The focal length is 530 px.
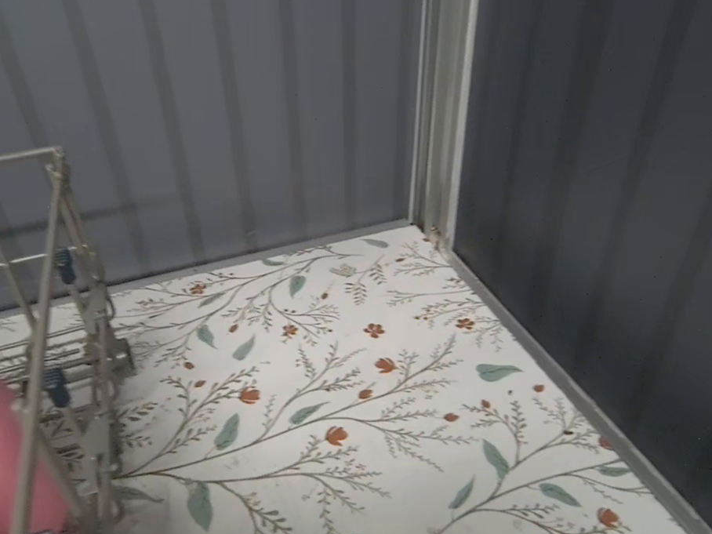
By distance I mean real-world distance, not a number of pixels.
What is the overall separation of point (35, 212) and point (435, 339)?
376 mm

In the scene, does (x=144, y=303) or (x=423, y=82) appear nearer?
(x=144, y=303)

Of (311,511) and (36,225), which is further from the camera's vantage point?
(36,225)

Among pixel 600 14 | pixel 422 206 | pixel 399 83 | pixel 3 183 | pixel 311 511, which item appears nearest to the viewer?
pixel 311 511

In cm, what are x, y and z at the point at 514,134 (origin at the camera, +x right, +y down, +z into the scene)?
(12.8, -10.0, 47.1)

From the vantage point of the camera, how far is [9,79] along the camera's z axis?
16.31 inches

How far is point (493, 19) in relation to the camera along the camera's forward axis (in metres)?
0.472

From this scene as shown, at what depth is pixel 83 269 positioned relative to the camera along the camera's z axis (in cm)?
32.9

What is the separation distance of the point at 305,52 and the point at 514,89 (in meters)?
0.182

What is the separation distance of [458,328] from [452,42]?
0.809ft

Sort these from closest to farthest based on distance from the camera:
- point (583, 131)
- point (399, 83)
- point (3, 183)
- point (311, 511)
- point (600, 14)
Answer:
point (311, 511)
point (600, 14)
point (583, 131)
point (3, 183)
point (399, 83)

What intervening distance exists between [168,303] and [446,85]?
32.5 cm

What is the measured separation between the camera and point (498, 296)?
21.48 inches

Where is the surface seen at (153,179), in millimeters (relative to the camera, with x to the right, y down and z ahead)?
(-195, -76, 495)

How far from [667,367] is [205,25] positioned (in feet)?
1.384

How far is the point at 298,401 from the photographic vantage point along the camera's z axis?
14.78 inches

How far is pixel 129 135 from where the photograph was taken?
1.538ft

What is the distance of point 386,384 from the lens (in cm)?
38.9

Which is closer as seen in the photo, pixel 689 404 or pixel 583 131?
pixel 689 404

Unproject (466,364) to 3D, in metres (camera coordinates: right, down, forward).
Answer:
(0.082, 0.071, 0.407)

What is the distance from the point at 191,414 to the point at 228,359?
0.058 meters

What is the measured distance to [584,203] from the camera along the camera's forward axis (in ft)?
1.334

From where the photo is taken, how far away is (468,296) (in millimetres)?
473
